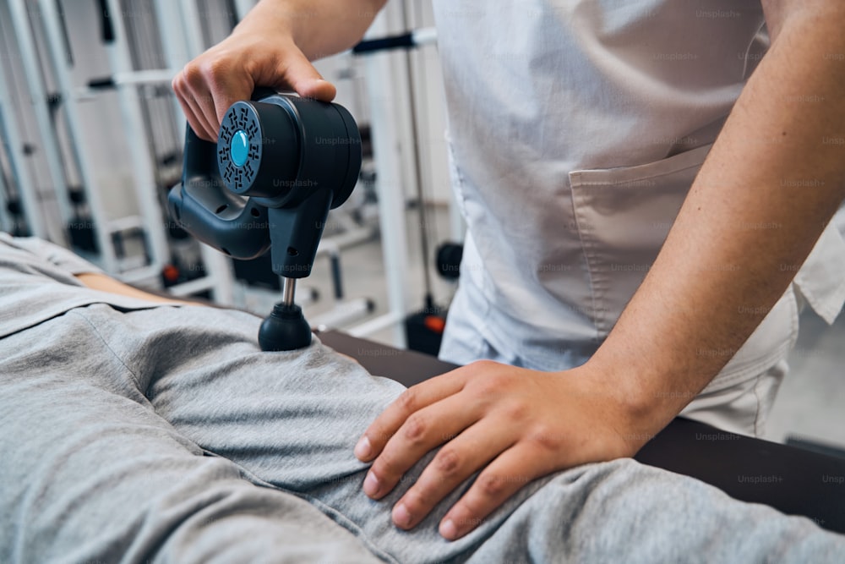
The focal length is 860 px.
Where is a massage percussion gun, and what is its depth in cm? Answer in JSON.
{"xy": [269, 192], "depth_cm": 69.3}
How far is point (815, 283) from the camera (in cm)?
83.8
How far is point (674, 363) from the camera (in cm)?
63.0
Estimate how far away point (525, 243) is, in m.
0.83
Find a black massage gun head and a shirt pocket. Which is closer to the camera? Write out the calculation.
Black massage gun head: at (288, 150), depth ~ 67.8 cm
Shirt pocket: at (628, 224), depth ~ 79.4 cm
Comparison: 67.8 < 79.4
Answer: black massage gun head
